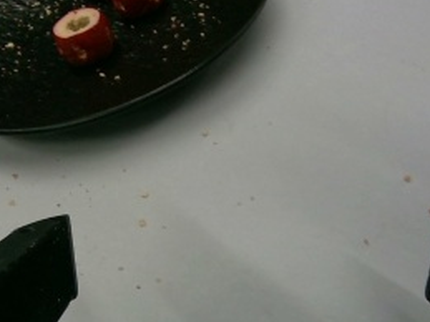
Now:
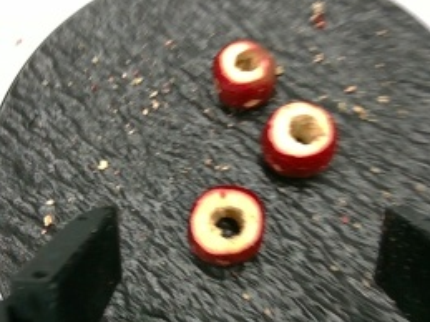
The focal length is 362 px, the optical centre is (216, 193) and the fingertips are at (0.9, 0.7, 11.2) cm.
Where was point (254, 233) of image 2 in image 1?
[95, 22]
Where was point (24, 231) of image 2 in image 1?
out of view
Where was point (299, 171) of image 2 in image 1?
[138, 7]
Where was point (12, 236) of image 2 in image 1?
out of view
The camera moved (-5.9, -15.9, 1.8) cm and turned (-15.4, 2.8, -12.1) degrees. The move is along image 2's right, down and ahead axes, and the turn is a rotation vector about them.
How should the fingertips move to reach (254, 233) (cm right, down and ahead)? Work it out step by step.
Same point in image 1: (95, 22)
Lens distortion: small
Without the rotation = (95, 22) rotated by (15.4, -2.8, 12.1) degrees = (107, -153)
Shift in y = -153 − 233 = -386 px
Pixels from centre = -153 − 193 = -346 px
Depth = (focal length × move down − pixels from centre × move ahead) ÷ shift = (362 × (-15.9) − (-346) × 1.8) ÷ (-386) = (-5755.8 − (-622.8)) ÷ (-386) = -5133 ÷ (-386) = 13.3 cm
Right of the camera = (x − centre x) × depth ÷ focal length = (254 − 216) × 13.3 ÷ 362 = 1.4 cm
Down from the camera = (y − centre y) × depth ÷ focal length = (233 − 193) × 13.3 ÷ 362 = 1.5 cm
Offset = (right, down, depth) − fingertips = (1.4, 1.5, 13.3) − (0.9, 0.7, 11.2) = (0.5, 0.8, 2.1) cm
Between the fingers? no
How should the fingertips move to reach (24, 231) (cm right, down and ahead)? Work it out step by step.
Same point in image 1: out of view, so can't triangulate
Depth by eye ≈ 14.4 cm
Right of the camera = (x − centre x) × depth ÷ focal length = (24 − 216) × 14.4 ÷ 362 = -7.6 cm
Down from the camera = (y − centre y) × depth ÷ focal length = (231 − 193) × 14.4 ÷ 362 = 1.5 cm
Offset = (right, down, depth) − fingertips = (-7.6, 1.5, 14.4) − (0.9, 0.7, 11.2) = (-8.5, 0.8, 3.2) cm
Between the fingers? no
